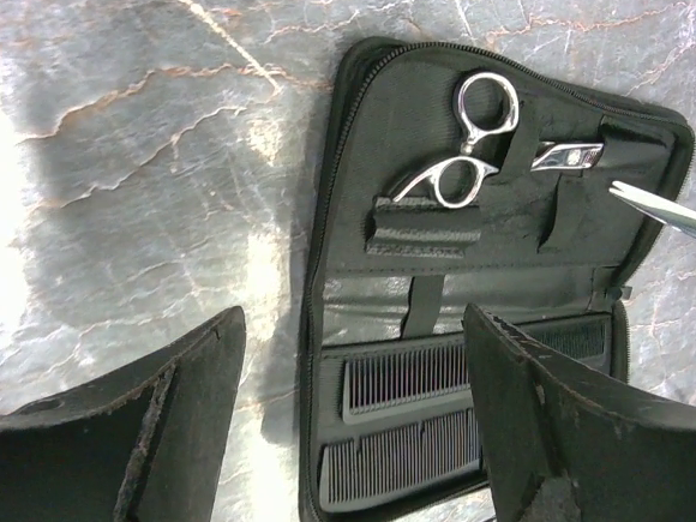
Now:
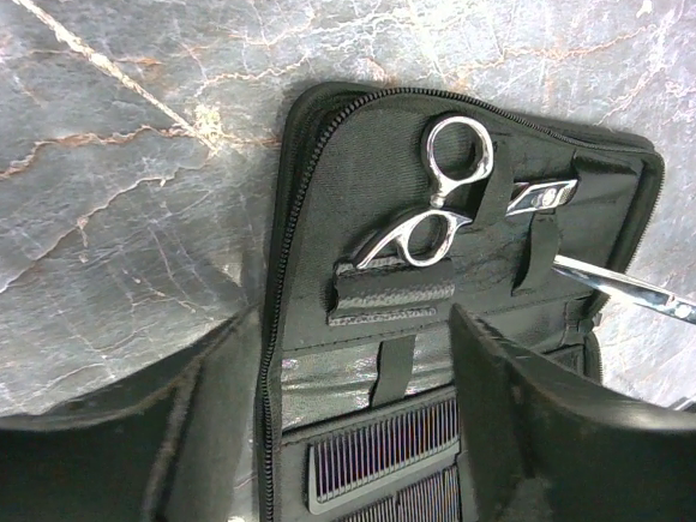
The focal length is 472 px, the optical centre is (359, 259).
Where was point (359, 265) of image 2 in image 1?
[395, 199]
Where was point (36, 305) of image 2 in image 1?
[137, 203]
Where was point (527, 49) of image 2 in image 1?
[553, 20]
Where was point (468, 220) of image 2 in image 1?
[495, 169]
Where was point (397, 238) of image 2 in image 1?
[429, 177]
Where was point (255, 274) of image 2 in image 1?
[306, 200]
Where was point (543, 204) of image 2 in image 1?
[568, 164]
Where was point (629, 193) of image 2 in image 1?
[660, 165]
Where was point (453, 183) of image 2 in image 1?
[481, 132]
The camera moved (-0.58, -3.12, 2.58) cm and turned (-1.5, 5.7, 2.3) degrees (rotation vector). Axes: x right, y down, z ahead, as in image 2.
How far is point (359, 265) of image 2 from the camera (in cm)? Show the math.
In image 1: (395, 199)
Lens distortion: small
Corrected for the turn = (395, 199) rotated by (1.5, -5.7, -2.3) degrees = (345, 186)
Parallax in y = 186 − 265 = -79 px
Pixels from centre = 186 − 259 = -73 px
Depth = (focal length × move down − pixels from centre × move ahead) / parallax = (472 × (-3.12) − (-73) × 2.58) / (-79) = (-1472.64 − (-188.34)) / (-79) = -1284.3 / (-79) = 16.3 cm
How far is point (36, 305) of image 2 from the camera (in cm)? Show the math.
In image 1: (137, 203)
Lens distortion: small
Corrected for the turn = (137, 203) rotated by (1.5, -5.7, -2.3) degrees = (73, 197)
Parallax in y = 197 − 305 = -108 px
Pixels from centre = 197 − 259 = -62 px
Depth = (focal length × move down − pixels from centre × move ahead) / parallax = (472 × (-3.12) − (-62) × 2.58) / (-108) = (-1472.64 − (-159.96)) / (-108) = -1312.68 / (-108) = 12.2 cm
